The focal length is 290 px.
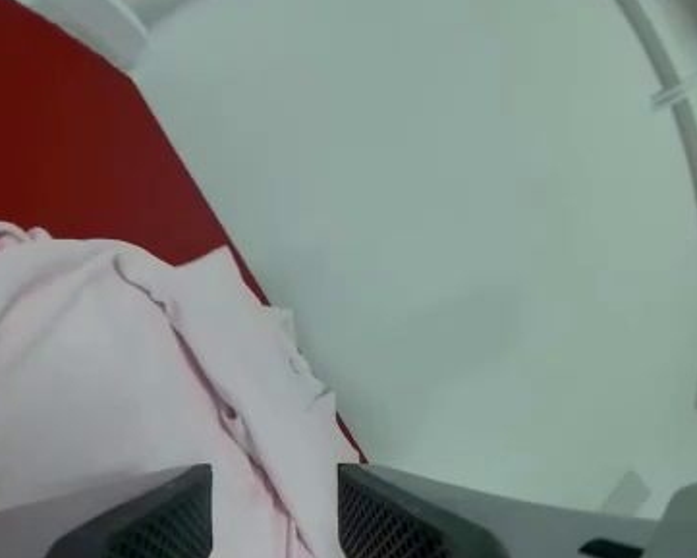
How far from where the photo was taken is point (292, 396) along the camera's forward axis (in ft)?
1.213

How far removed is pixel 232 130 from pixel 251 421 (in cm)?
53.3

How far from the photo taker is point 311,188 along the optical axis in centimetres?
55.1

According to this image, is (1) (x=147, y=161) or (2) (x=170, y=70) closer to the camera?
(1) (x=147, y=161)

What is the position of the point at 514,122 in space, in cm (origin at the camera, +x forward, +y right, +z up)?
(59.3, 36.4, 33.7)

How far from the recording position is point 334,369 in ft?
1.971

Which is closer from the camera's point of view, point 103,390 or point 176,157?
point 103,390

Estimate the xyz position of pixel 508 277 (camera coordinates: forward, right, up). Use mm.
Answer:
(631, 349, 11)

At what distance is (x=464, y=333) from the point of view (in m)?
0.632

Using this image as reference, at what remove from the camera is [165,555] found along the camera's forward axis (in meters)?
0.045

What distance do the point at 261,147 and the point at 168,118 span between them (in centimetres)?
20.7

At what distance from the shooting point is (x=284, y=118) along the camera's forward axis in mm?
530

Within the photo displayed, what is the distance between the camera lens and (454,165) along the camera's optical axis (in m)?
0.585

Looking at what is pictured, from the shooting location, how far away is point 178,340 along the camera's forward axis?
200 mm

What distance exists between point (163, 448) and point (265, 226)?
469 mm

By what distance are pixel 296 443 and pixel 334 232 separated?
39.2cm
